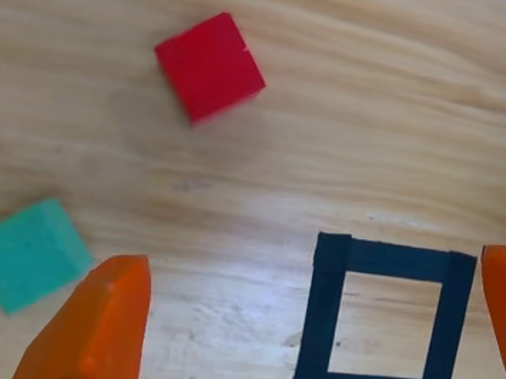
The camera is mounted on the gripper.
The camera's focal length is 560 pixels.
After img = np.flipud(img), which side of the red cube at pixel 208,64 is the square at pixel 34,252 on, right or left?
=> left
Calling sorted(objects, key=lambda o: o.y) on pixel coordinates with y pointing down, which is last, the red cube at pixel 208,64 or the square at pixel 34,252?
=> the square
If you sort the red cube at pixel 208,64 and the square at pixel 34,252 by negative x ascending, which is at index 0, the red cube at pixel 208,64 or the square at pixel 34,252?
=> the red cube
